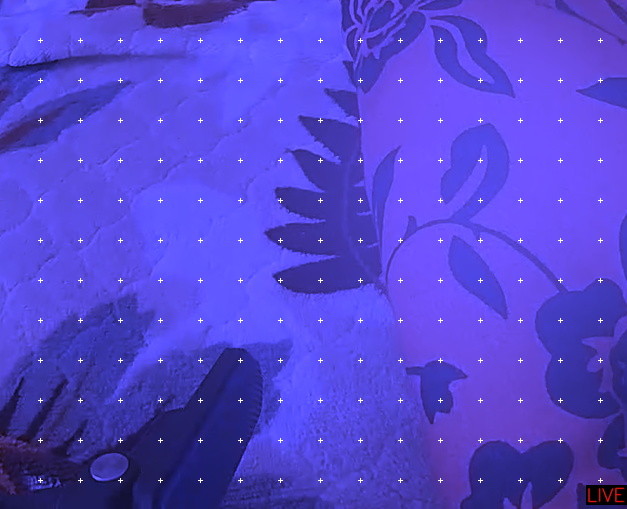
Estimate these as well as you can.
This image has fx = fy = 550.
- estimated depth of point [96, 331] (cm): 17
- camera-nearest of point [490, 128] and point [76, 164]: point [490, 128]
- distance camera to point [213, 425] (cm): 10
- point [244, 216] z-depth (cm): 19
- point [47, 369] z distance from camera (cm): 16
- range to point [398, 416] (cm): 14
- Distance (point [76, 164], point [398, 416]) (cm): 16
